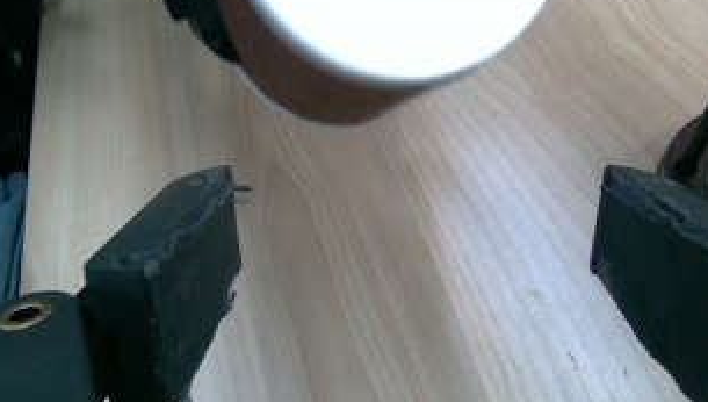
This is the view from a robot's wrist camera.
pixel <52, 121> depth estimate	11.6 inches
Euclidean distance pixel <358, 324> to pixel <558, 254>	3.3 inches
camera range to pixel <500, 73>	9.8 inches
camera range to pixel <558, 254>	7.8 inches
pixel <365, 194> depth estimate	9.0 inches
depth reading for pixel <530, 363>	7.1 inches
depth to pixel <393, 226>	8.6 inches
